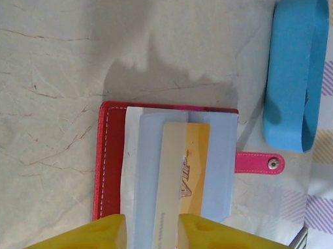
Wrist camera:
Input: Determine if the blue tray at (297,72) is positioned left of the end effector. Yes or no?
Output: No.
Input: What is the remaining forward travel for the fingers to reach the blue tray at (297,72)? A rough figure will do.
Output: Approx. 20 centimetres.
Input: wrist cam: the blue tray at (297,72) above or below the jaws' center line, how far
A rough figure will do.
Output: I'd say 1 centimetre up.
